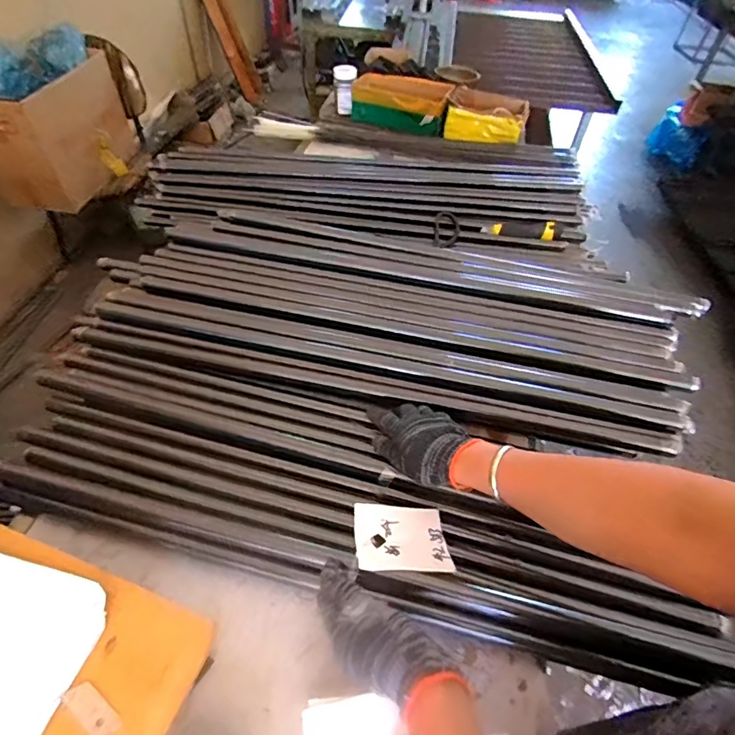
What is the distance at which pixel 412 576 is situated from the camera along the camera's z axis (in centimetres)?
45.2

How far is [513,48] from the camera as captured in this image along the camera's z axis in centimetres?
201.3

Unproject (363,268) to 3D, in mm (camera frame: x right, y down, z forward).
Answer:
(-6, -167, 763)

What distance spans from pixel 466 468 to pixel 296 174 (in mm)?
794

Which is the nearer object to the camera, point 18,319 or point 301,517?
point 301,517

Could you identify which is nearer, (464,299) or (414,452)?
(414,452)

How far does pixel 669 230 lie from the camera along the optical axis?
7.925ft

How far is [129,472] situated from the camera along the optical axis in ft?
1.820

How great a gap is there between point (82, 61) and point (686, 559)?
7.111 ft

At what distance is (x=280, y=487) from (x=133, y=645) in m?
0.221

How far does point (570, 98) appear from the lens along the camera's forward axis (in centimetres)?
169.0

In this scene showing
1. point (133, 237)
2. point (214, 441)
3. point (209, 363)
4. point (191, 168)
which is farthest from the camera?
point (133, 237)

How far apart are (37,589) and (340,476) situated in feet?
1.008

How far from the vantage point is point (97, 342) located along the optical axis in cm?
68.4

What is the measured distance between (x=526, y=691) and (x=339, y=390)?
395mm

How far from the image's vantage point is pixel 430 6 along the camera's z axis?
2.314m

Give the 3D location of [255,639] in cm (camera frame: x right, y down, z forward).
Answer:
(-11.4, 27.9, 46.2)

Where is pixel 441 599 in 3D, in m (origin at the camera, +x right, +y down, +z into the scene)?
(0.073, 0.228, 0.443)

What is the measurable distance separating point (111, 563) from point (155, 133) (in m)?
2.317

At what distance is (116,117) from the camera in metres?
1.759

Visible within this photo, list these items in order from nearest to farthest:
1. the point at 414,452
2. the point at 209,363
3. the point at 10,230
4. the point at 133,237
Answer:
the point at 414,452, the point at 209,363, the point at 10,230, the point at 133,237

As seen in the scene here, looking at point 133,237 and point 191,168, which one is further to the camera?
point 133,237

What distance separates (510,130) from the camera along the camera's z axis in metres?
1.188
